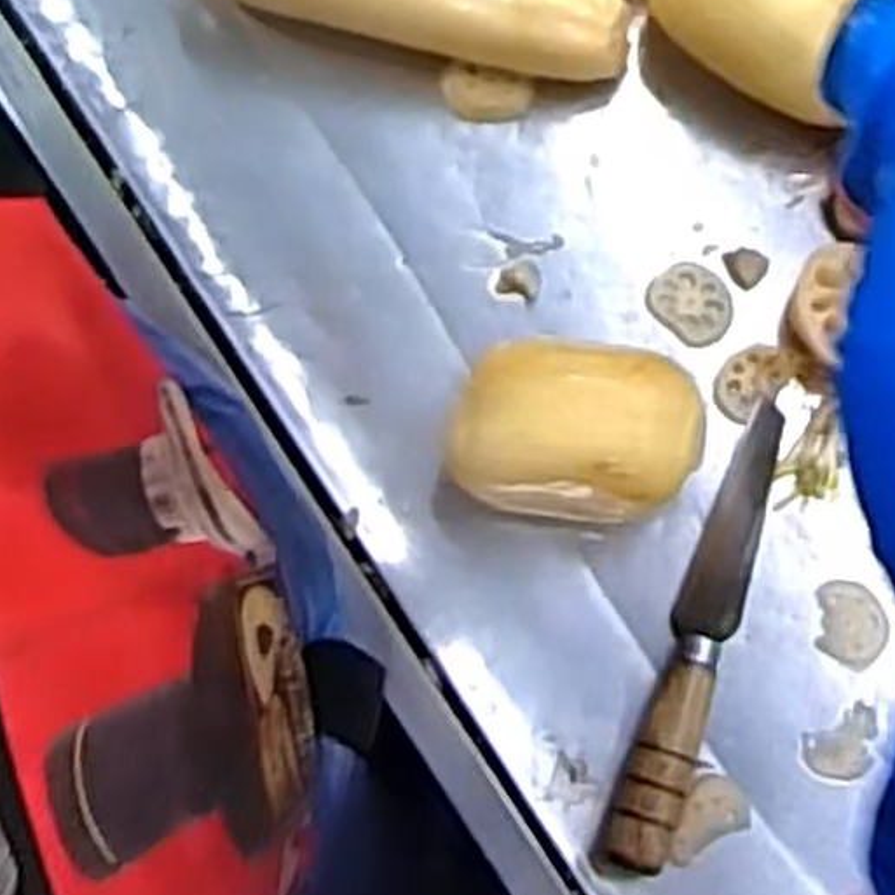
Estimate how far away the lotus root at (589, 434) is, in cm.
57.4
